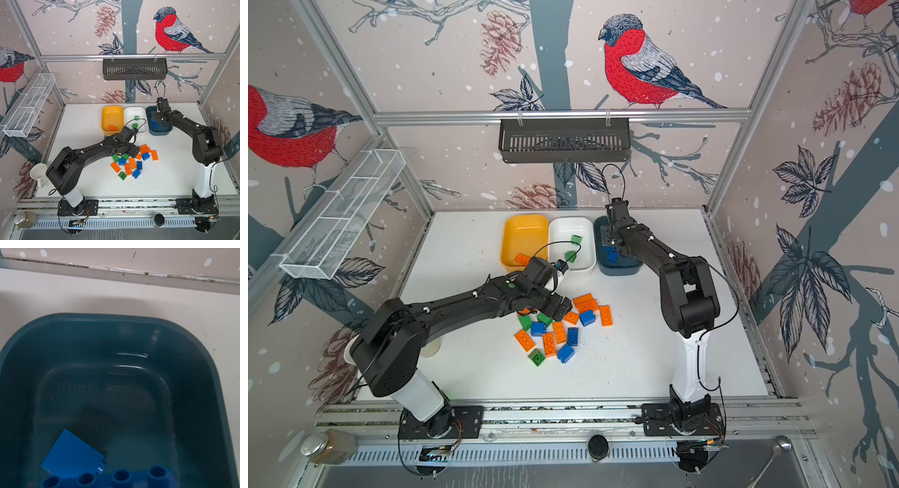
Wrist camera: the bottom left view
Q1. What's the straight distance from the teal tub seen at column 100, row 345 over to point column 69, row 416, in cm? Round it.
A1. 7 cm.

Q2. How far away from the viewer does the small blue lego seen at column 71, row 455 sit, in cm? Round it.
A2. 15 cm.

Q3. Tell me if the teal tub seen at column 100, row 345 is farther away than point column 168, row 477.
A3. Yes.

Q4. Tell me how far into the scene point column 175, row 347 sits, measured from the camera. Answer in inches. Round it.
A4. 7 in.

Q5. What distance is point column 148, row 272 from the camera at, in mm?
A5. 300 mm.

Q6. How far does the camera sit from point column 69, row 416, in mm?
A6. 189 mm.

